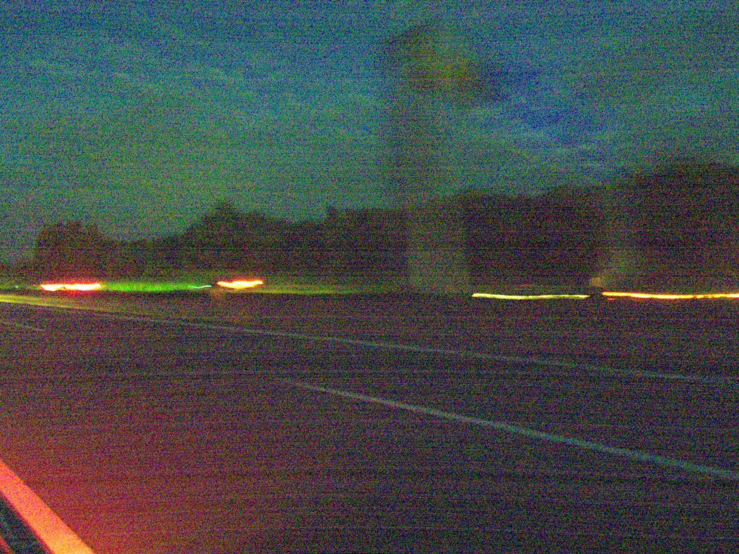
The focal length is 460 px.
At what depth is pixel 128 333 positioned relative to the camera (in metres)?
13.1

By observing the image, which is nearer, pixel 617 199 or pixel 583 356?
pixel 583 356

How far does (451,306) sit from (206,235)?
176ft

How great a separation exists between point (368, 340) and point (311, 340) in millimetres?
1371

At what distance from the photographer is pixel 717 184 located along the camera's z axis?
29358 millimetres

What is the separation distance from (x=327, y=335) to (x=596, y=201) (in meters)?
25.9

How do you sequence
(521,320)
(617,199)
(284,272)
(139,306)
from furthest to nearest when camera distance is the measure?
(284,272)
(617,199)
(139,306)
(521,320)

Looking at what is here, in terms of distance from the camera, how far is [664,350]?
781 cm

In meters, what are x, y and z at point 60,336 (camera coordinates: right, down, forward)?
(-8.64, 1.63, 12.69)

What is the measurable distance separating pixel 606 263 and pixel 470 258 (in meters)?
11.4

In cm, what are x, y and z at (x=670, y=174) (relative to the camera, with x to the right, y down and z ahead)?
(2028, -674, 3152)

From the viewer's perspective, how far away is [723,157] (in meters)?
34.8

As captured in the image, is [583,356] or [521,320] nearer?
[583,356]

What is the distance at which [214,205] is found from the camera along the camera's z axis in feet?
206

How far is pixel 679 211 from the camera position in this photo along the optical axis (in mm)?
29270

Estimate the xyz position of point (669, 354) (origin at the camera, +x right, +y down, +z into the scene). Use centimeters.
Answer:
(495, 125, 775)

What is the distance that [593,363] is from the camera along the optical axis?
304 inches

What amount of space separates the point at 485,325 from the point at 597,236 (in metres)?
26.2

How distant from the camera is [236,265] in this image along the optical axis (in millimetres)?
61320

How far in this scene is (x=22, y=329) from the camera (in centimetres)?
1514

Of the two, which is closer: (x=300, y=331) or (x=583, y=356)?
(x=583, y=356)

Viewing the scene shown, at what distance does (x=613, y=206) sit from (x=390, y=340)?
2365 centimetres

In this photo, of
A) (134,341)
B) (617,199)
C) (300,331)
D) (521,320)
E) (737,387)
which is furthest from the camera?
(617,199)
